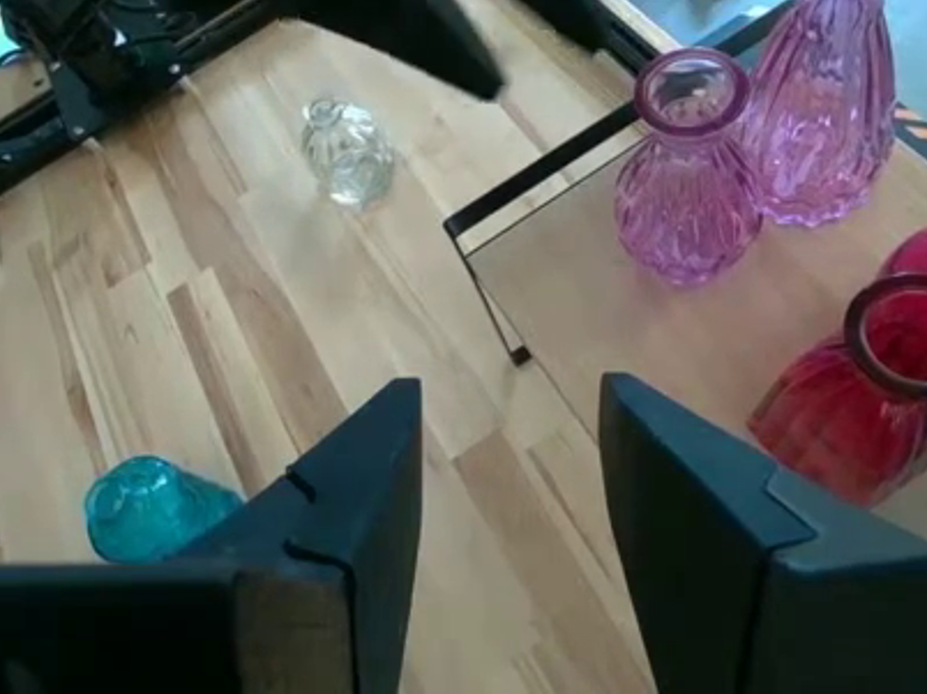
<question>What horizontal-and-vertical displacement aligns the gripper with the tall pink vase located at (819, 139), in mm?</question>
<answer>Move the gripper 140 mm right and 2 mm up.</answer>
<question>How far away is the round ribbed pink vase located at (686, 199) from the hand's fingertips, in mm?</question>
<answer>The fingertips are 210 mm from the round ribbed pink vase located at (686, 199).</answer>
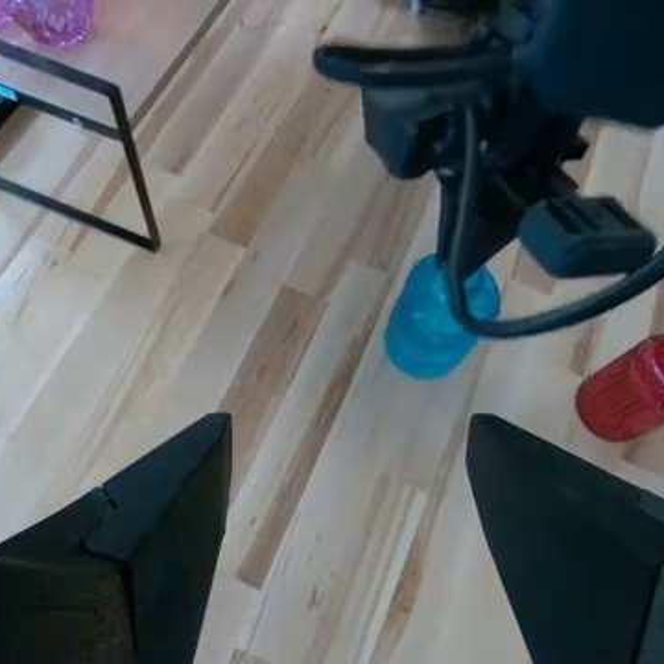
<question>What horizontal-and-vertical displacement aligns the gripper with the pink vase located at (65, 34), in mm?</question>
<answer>Move the gripper 178 mm left and 113 mm up.</answer>
